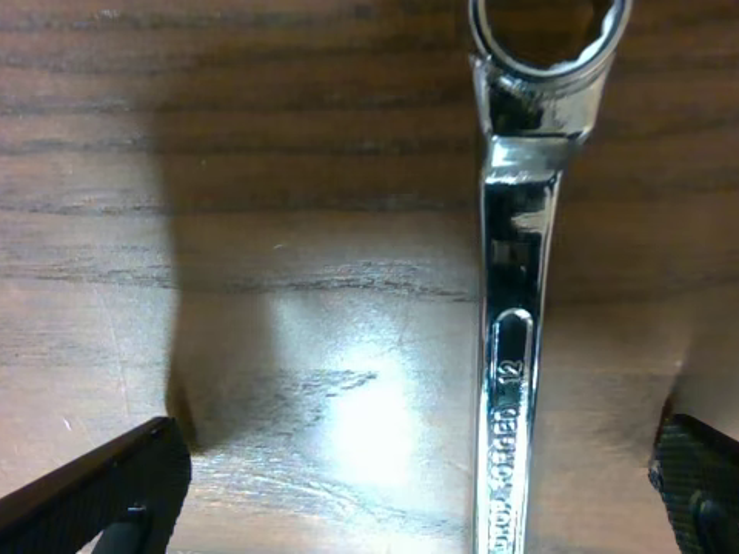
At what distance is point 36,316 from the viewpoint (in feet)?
0.306

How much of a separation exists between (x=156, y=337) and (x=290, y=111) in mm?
48

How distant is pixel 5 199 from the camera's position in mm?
84

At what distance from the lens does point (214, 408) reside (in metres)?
0.099

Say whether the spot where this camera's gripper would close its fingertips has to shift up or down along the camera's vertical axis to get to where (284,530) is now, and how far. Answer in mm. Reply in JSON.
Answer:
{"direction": "down", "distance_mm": 22}

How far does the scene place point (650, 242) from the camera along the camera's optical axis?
76 millimetres

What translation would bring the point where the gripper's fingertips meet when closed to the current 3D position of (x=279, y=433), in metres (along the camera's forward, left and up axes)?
(0.005, 0.026, 0.004)

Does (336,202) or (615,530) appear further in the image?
(615,530)

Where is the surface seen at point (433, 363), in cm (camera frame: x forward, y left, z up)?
(9.0, -1.2, -1.6)

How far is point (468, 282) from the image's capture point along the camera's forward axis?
0.269 feet

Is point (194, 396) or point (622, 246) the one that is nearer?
point (622, 246)

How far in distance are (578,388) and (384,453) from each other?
40 millimetres

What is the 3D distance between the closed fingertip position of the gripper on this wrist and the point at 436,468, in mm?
9

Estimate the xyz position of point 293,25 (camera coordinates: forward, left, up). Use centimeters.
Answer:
(6.8, 1.0, 3.4)

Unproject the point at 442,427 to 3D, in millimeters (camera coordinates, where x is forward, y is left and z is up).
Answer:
(96, -14, -29)

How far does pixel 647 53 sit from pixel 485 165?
0.027m

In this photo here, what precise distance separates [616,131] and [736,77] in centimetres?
1.7

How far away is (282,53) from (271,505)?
9.0 centimetres

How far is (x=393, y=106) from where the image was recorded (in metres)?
0.071

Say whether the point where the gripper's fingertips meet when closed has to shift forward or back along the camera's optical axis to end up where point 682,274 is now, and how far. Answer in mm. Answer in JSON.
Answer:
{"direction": "back", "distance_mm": 17}

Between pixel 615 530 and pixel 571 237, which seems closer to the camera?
pixel 571 237

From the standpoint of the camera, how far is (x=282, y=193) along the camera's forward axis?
0.079 m

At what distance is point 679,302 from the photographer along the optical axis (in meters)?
0.080

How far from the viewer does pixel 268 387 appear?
95 millimetres
